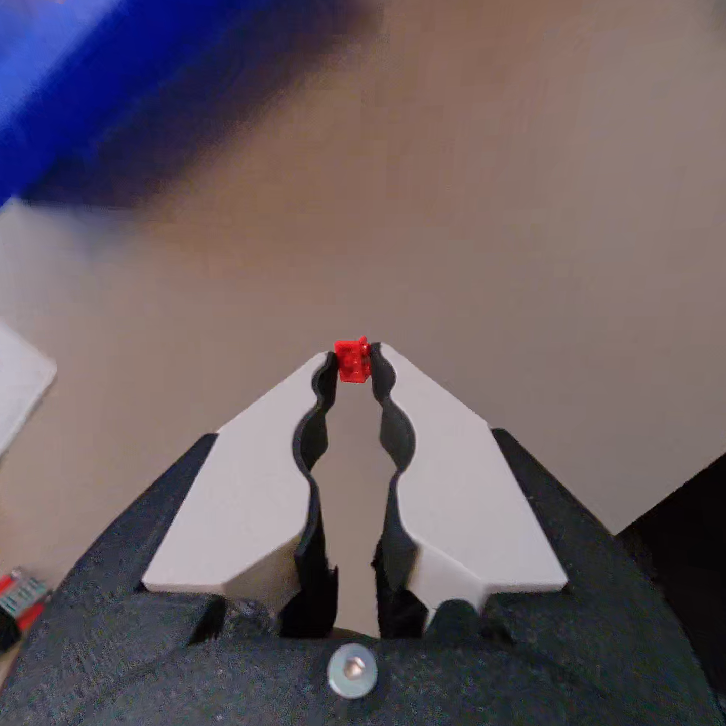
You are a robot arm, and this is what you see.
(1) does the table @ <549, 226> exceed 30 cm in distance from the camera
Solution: no
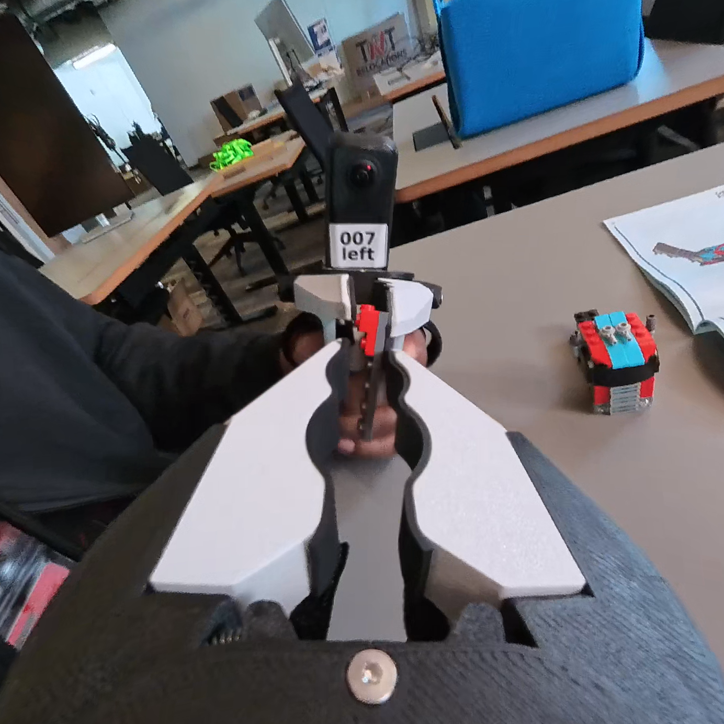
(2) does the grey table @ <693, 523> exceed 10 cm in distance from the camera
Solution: yes
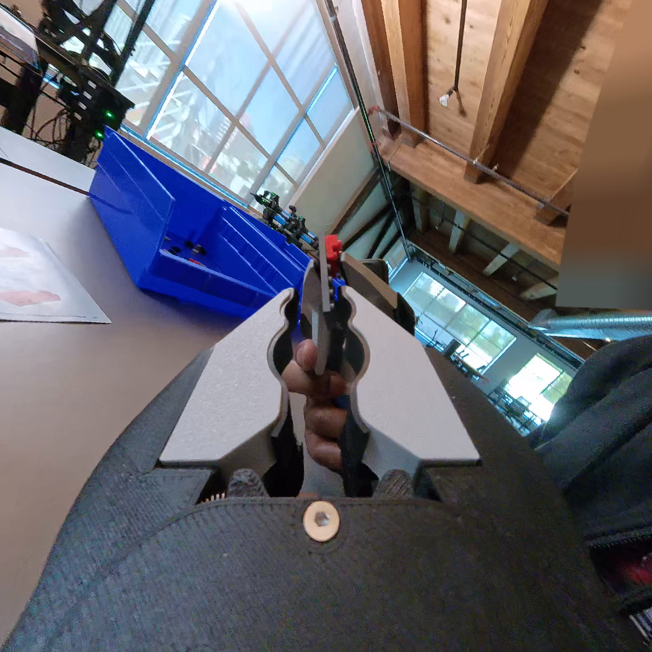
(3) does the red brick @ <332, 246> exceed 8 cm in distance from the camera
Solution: yes
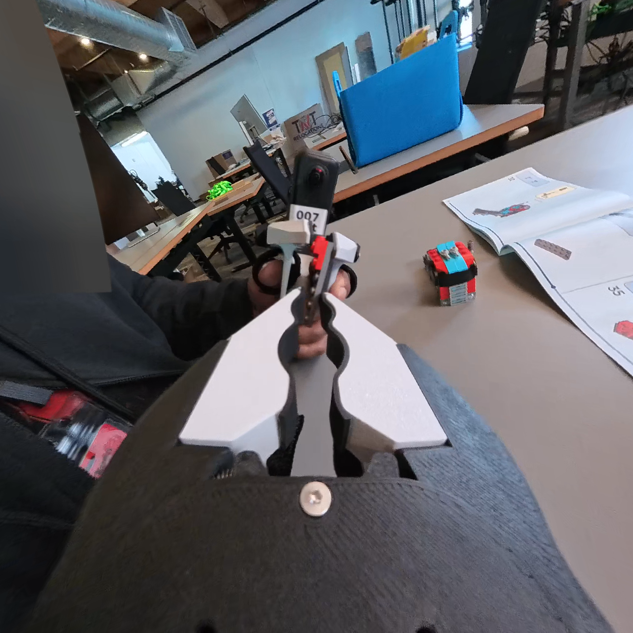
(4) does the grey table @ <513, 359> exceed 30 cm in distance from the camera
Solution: no
